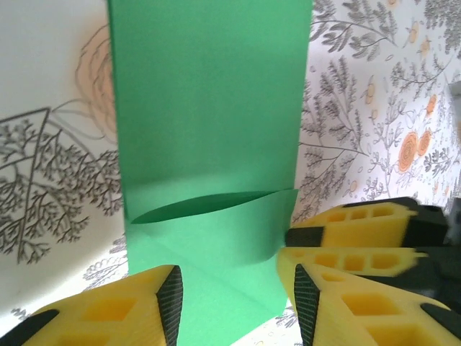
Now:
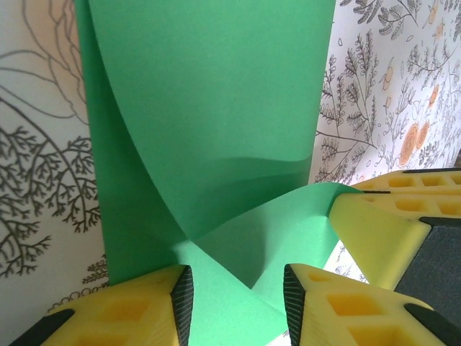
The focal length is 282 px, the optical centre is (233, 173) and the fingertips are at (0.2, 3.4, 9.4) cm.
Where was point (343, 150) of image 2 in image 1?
[329, 157]
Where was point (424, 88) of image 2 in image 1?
[417, 99]
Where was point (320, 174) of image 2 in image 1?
[306, 178]
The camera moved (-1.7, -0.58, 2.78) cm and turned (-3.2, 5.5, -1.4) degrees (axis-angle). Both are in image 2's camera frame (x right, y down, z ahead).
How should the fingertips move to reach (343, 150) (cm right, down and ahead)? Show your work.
Match in image 1: (329, 157)
Lens distortion: small
Without the rotation = (329, 157) rotated by (3.2, -5.5, 1.4) degrees = (301, 144)
Parallax in x = 301 - 343 = -42 px
Pixels from centre = 301 - 233 = 68 px
Depth = (focal length * move right - pixels from centre * move ahead) / parallax = (282 * (-1.7) - 68 * 2.78) / (-42) = (-479.4 - 189.04) / (-42) = -668.44 / (-42) = 15.9 cm
Right of the camera = (x - centre x) * depth / focal length = (343 - 233) * 15.9 / 282 = 6.2 cm
Down from the camera = (y - centre y) * depth / focal length = (150 - 173) * 15.9 / 282 = -1.3 cm
Offset = (right, down, depth) - fingertips = (6.2, -1.3, 15.9) - (0.2, 3.4, 9.4) = (6.0, -4.7, 6.5) cm
Is that point where the fingertips would close? no
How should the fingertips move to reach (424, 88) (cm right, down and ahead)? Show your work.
Match in image 1: (417, 99)
Lens distortion: small
Without the rotation = (417, 99) rotated by (3.2, -5.5, 1.4) degrees = (385, 91)
Parallax in x = 385 - 424 = -39 px
Pixels from centre = 385 - 233 = 152 px
Depth = (focal length * move right - pixels from centre * move ahead) / parallax = (282 * (-1.7) - 152 * 2.78) / (-39) = (-479.4 - 422.56) / (-39) = -901.96 / (-39) = 23.1 cm
Right of the camera: about 15.9 cm
Down from the camera: about -7.1 cm
Offset = (right, down, depth) - fingertips = (15.9, -7.1, 23.1) - (0.2, 3.4, 9.4) = (15.7, -10.5, 13.7) cm
Is that point where the fingertips would close? no
